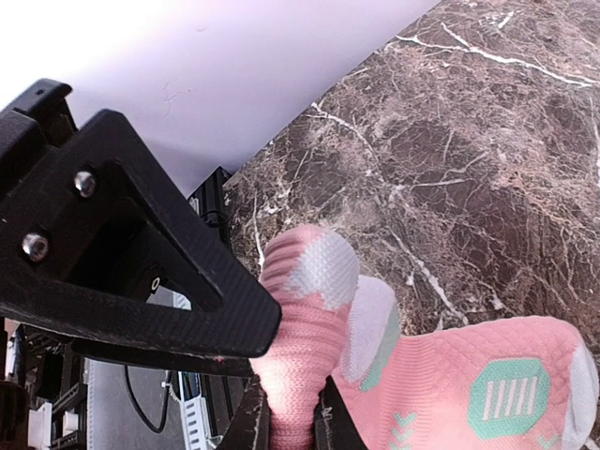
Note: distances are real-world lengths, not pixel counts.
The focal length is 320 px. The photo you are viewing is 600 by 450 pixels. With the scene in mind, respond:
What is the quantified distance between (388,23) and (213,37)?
0.262m

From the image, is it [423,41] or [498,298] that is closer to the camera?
[498,298]

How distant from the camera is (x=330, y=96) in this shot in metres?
0.423

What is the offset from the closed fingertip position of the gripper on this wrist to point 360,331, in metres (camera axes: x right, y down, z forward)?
(0.026, -0.012, 0.021)

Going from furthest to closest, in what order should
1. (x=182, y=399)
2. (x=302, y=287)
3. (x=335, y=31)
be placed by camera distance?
(x=335, y=31)
(x=182, y=399)
(x=302, y=287)

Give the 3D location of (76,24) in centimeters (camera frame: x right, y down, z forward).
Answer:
(-30.1, -28.2, 32.0)

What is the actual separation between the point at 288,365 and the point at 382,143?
0.940ft

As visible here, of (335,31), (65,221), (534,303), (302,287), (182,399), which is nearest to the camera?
(65,221)

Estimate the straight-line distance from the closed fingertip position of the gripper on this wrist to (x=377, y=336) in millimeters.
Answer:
41

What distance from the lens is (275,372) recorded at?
3.06 inches

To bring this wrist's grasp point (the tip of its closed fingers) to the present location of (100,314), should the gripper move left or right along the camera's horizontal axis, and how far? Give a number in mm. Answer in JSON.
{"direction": "left", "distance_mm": 43}

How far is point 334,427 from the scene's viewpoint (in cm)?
6.4

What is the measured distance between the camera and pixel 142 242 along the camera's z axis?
0.124m

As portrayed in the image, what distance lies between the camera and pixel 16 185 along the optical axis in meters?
0.061

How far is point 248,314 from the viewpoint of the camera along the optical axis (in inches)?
2.94

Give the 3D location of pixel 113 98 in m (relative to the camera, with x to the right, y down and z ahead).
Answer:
(-0.273, -0.196, 0.418)

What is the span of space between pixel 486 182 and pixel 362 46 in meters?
0.318

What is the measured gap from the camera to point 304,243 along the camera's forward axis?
93 millimetres

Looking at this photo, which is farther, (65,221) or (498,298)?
(498,298)

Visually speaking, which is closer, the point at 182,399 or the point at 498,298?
the point at 498,298

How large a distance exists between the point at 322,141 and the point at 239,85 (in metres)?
0.169

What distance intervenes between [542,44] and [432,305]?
0.960 feet

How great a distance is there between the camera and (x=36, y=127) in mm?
66

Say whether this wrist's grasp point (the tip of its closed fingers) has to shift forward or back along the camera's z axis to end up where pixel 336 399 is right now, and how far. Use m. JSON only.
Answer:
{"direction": "back", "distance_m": 0.019}

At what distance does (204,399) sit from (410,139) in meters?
0.351

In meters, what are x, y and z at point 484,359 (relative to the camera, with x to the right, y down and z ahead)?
(0.099, 0.069, 0.135)

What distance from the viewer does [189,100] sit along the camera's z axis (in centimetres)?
45.0
